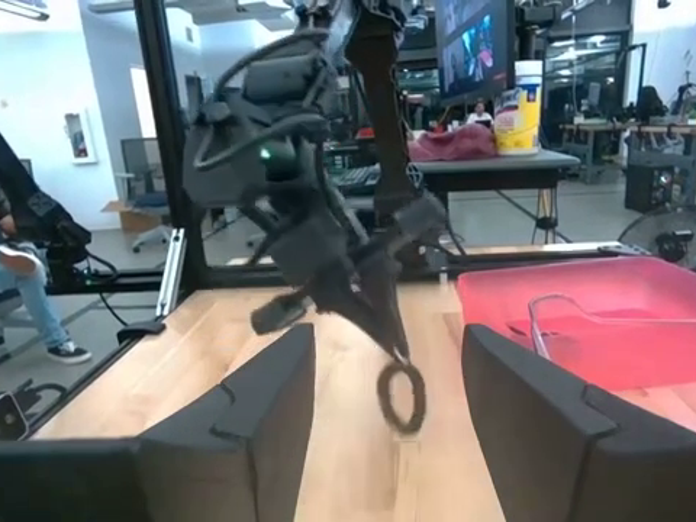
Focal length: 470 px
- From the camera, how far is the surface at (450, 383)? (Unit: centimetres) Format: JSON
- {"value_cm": 46.4}
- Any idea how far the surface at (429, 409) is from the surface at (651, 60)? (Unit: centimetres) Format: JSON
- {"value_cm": 552.1}
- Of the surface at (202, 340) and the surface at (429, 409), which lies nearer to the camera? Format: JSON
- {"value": "surface at (429, 409)"}
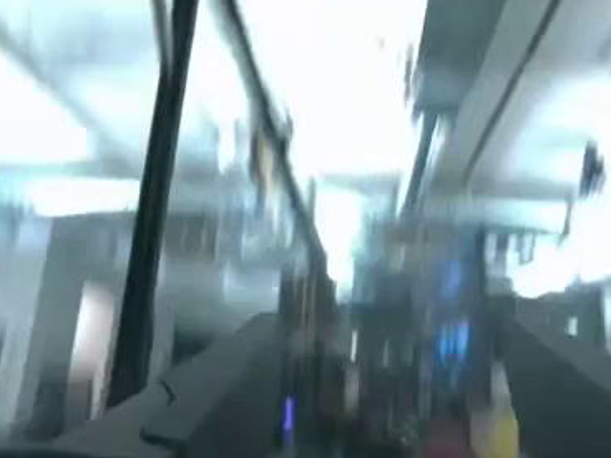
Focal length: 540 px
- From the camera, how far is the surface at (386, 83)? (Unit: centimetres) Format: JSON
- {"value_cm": 251.9}
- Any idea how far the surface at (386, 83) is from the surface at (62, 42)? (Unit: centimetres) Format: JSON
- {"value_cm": 144.8}
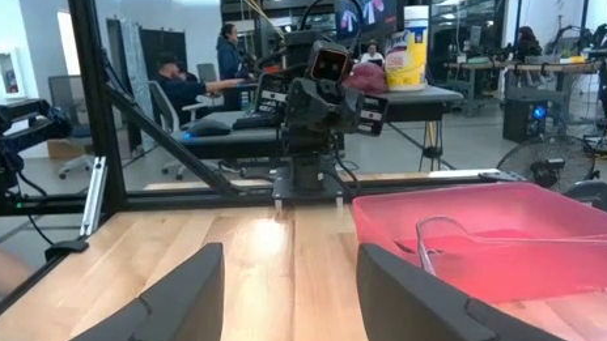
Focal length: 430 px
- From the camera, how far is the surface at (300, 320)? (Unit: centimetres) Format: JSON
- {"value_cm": 42.6}
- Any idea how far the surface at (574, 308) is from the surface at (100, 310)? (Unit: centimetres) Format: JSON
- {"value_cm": 49.4}
